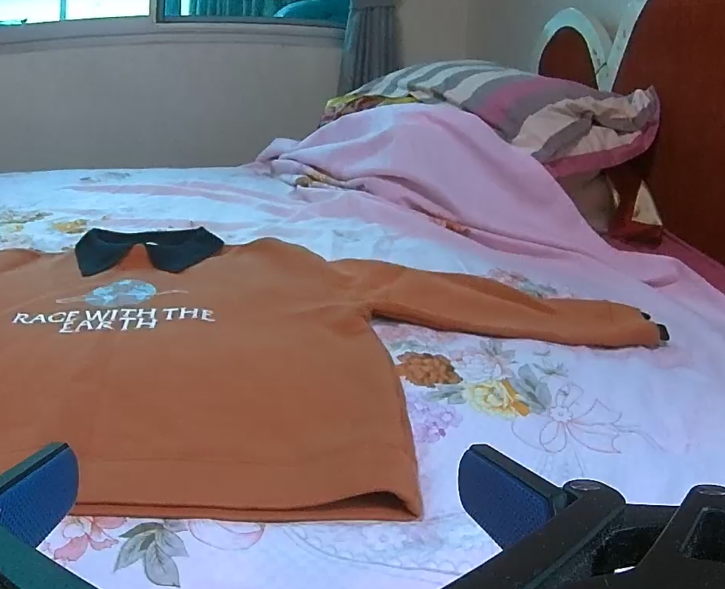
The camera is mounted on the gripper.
> What depth would a depth sensor at the camera report for the spot at pixel (23,41)? A rough figure will do.
approx. 68 inches
> Length of the straight line joining the spot at pixel (341,552) and the spot at pixel (425,108)? A rough figure will do.
approx. 34 inches
> Let me know how far beyond the spot at pixel (147,319) the spot at pixel (425,108) sits along the viewing direction. A rough figure will do.
approx. 19 inches
> Which is the closer of the two, the spot at pixel (370,533) or the spot at pixel (52,20)?
the spot at pixel (370,533)
